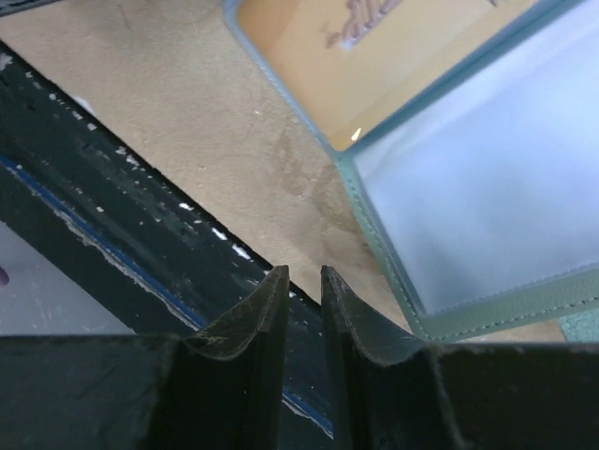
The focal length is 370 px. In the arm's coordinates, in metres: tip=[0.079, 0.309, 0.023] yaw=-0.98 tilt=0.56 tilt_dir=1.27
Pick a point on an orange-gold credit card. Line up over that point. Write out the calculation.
Orange-gold credit card: at (352, 60)
Spot straight below the gripper: (316, 257)
Offset right in the picture ≈ 0.017 m
Offset up in the picture ≈ 0.079 m
Picture right, in the arm's axes = (cos(yaw), sin(yaw)) = (cos(-0.98), sin(-0.98)) = (0.557, -0.830)
Picture up, in the arm's axes = (-sin(yaw), cos(yaw)) = (0.830, 0.557)
Move = offset right × picture right + offset up × picture up = 0.017 × (0.557, -0.830) + 0.079 × (0.830, 0.557) = (0.075, 0.030) m
Target = tip + move = (0.079, 0.309) + (0.075, 0.030) = (0.154, 0.339) m
Distance to move = √(0.075² + 0.030²) = 0.081 m
Lined up already (within 0.02 m)? 0.081 ≥ 0.02, so no
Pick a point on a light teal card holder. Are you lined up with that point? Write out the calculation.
Light teal card holder: at (473, 187)
Spot straight below the gripper: (316, 257)
Offset right in the picture ≈ 0.056 m
Offset up in the picture ≈ 0.044 m
Picture right, in the arm's axes = (cos(yaw), sin(yaw)) = (cos(-0.98), sin(-0.98)) = (0.557, -0.830)
Picture up, in the arm's axes = (-sin(yaw), cos(yaw)) = (0.830, 0.557)
Move = offset right × picture right + offset up × picture up = 0.056 × (0.557, -0.830) + 0.044 × (0.830, 0.557) = (0.068, -0.022) m
Target = tip + move = (0.079, 0.309) + (0.068, -0.022) = (0.147, 0.287) m
Distance to move = √(0.068² + (-0.022)²) = 0.071 m
Lined up (within 0.02 m)? 0.071 ≥ 0.02, so no
